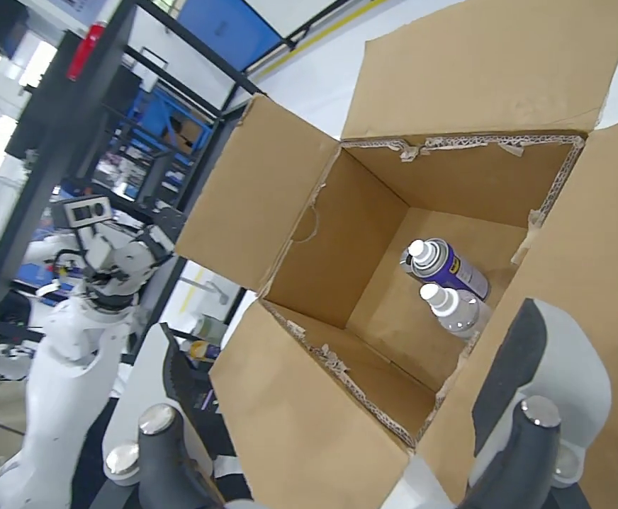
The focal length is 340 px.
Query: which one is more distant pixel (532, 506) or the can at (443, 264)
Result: can at (443, 264)
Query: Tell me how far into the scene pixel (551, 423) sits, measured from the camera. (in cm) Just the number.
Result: 6.0
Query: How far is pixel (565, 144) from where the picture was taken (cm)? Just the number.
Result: 21.3
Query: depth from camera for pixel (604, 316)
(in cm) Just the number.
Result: 14.4
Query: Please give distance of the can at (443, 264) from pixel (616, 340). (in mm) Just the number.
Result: 188
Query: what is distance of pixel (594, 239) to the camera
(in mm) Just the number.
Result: 163
